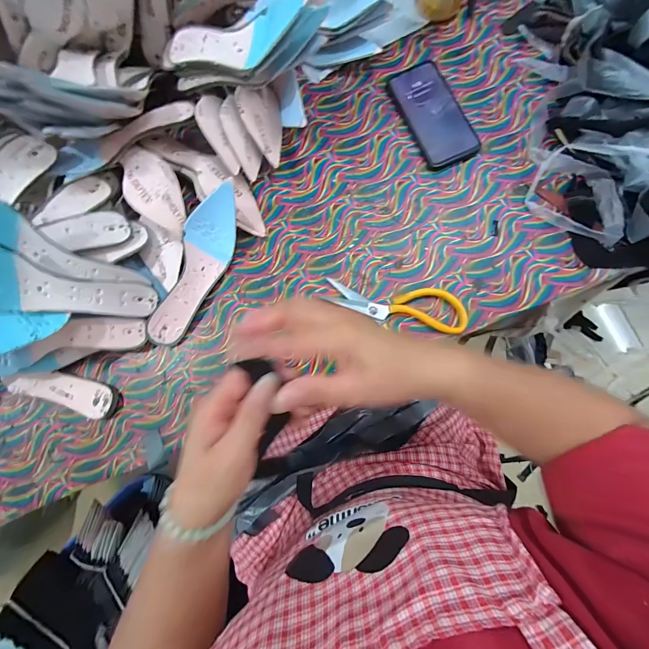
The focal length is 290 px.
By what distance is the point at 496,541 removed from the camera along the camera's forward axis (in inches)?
8.12

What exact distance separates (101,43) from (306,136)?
13.29 inches

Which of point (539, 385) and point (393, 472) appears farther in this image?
point (393, 472)

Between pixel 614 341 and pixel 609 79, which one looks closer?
pixel 609 79

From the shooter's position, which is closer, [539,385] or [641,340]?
[539,385]

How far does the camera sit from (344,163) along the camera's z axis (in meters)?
0.442

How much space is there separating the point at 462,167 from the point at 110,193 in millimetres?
501

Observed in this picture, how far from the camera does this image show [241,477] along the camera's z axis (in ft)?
0.725

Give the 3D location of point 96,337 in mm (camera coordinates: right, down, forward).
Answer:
(-306, 18, 393)

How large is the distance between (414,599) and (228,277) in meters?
0.393

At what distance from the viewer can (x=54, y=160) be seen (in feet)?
1.291

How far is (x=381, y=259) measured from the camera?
41.5 cm

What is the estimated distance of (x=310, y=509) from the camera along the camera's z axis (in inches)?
14.83

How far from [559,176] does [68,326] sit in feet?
2.293

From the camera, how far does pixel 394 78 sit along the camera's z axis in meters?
0.449

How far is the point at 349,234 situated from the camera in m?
0.424

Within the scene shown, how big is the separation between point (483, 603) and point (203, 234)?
1.483 feet

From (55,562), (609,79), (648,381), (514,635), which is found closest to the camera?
(514,635)

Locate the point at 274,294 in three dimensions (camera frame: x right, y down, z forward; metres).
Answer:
(-0.072, -0.044, 0.422)

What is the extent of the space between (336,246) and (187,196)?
0.808ft

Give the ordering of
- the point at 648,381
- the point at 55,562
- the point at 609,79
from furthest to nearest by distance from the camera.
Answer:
the point at 648,381 > the point at 55,562 > the point at 609,79

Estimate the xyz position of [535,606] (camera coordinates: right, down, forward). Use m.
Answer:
(0.115, 0.154, 0.161)

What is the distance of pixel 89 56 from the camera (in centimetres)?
40.8
